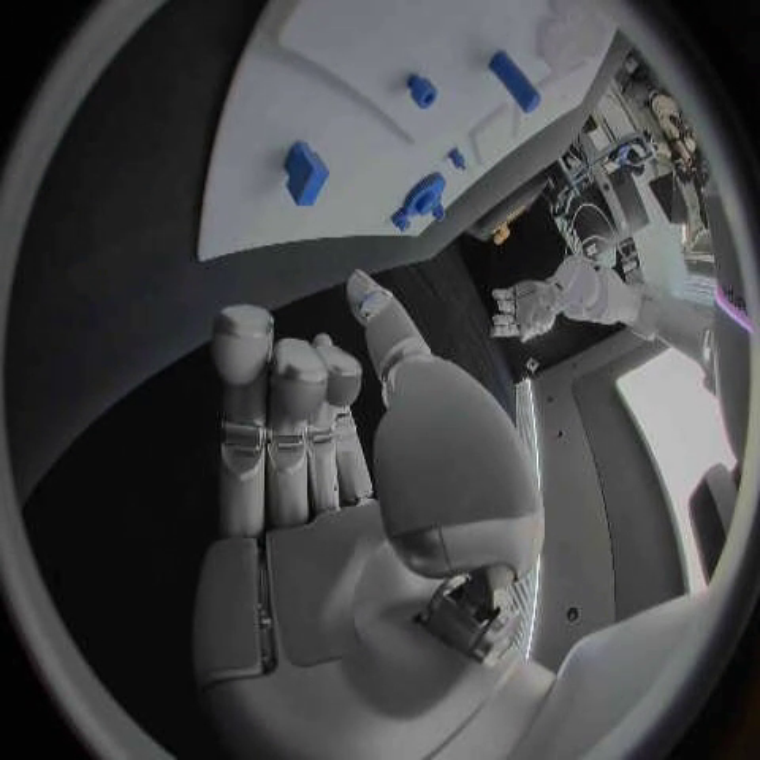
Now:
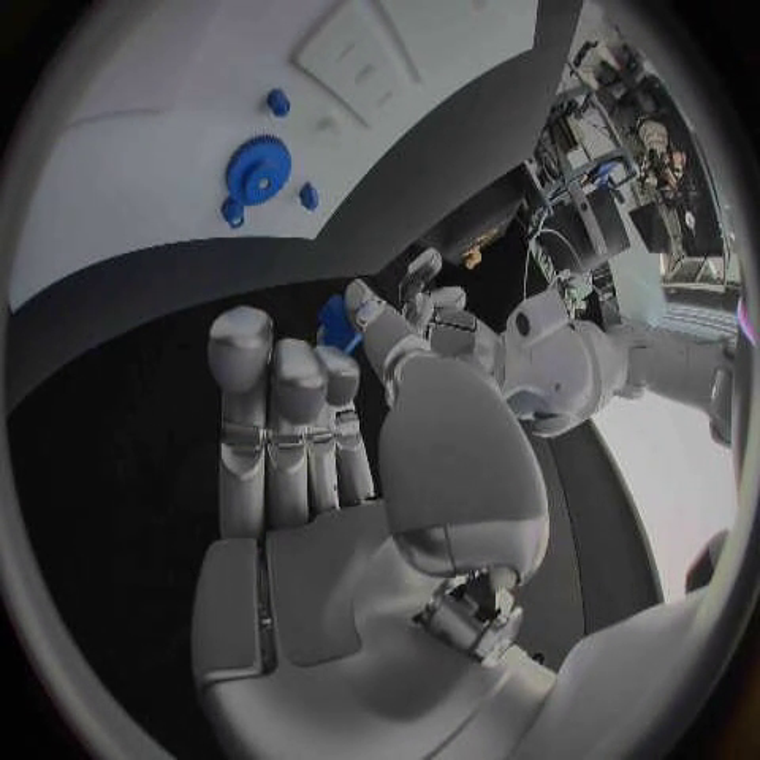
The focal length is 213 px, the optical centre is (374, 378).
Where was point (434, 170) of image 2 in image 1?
[498, 180]
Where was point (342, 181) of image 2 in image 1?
[451, 197]
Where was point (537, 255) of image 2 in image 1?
[562, 229]
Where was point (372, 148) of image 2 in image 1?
[474, 175]
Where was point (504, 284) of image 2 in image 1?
[531, 257]
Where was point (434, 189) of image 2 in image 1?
[493, 191]
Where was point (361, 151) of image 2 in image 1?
[469, 178]
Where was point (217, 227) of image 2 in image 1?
[381, 226]
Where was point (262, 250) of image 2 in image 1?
[385, 245]
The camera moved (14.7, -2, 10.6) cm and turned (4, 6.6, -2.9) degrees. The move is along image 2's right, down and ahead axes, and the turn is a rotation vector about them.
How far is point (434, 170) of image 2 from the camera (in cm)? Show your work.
In image 1: (498, 180)
Lens distortion: too large to triangulate
Depth by eye ≈ 30.4 cm
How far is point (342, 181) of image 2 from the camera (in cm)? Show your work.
In image 1: (451, 197)
Lens distortion: too large to triangulate
Depth by eye ≈ 22.6 cm
